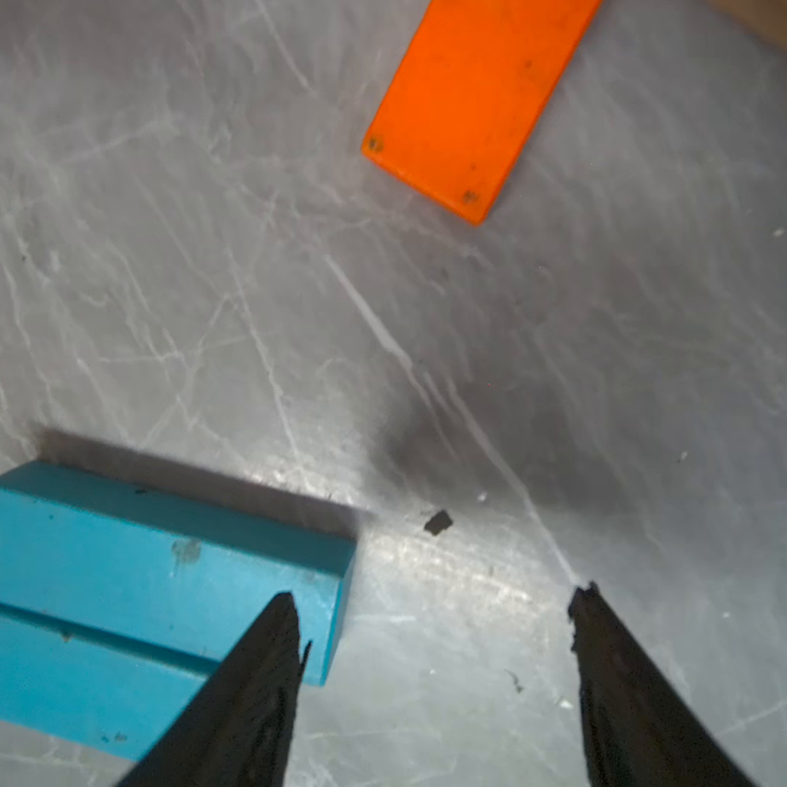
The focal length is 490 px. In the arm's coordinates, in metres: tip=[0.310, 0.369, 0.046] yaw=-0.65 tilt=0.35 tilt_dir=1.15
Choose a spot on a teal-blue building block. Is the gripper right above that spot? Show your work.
Teal-blue building block: pixel (146, 565)
Going straight down, the gripper lands at: (451, 539)
Offset right in the image: about -0.072 m
Offset up in the image: about -0.002 m
Image right, in the arm's axes = (cos(yaw), sin(yaw)) = (cos(-0.65), sin(-0.65)) = (0.796, -0.605)
Image up, in the arm's axes = (-sin(yaw), cos(yaw)) = (0.605, 0.796)
Move = offset right * image right + offset up * image up = -0.072 * (0.796, -0.605) + (-0.002) * (0.605, 0.796) = (-0.059, 0.042) m
New position = tip + move = (0.310, 0.369) + (-0.059, 0.042) = (0.251, 0.411) m
Distance to move = sqrt((-0.059)^2 + 0.042^2) = 0.072 m
Lined up (within 0.02 m)? 0.072 >= 0.02, so no
